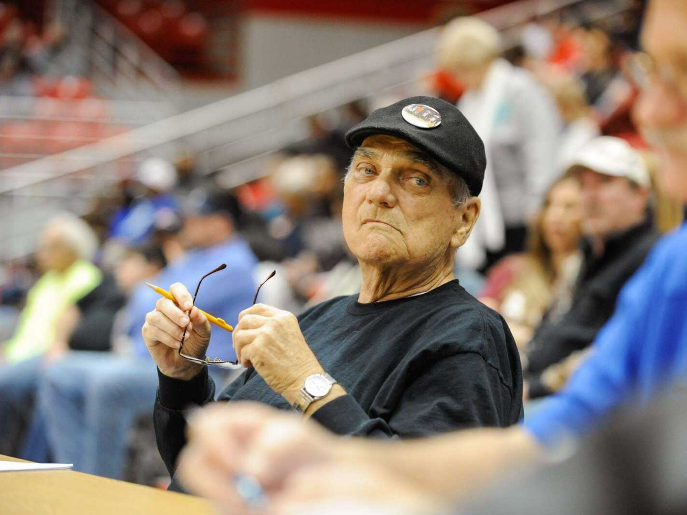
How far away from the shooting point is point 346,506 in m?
0.55

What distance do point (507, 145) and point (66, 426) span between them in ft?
8.36

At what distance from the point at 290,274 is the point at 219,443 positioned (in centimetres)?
462

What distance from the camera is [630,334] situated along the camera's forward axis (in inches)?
40.3

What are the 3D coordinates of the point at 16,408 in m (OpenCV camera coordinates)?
(-1.67, 0.77, 4.70)

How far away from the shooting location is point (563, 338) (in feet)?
10.3

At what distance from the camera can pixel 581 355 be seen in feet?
9.88

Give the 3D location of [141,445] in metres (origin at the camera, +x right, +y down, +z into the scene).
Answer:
(-0.87, 0.81, 3.96)

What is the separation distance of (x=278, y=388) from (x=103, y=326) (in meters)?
3.57

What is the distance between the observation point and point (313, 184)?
21.5 feet

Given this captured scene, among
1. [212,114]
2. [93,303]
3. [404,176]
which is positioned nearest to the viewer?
[404,176]

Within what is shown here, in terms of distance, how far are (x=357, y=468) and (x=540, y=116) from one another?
13.8 ft

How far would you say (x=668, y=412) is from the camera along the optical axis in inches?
16.9

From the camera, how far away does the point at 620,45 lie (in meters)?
8.46

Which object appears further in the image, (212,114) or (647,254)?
(212,114)

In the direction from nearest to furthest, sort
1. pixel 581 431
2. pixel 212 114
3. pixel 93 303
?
1. pixel 581 431
2. pixel 93 303
3. pixel 212 114

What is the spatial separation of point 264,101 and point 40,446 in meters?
5.57

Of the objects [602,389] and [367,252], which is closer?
[602,389]

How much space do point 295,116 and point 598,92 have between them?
12.0ft

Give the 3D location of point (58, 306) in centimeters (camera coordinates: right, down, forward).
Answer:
(-164, 28, 529)

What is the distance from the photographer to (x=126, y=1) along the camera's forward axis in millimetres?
12628

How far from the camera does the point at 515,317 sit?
145 inches
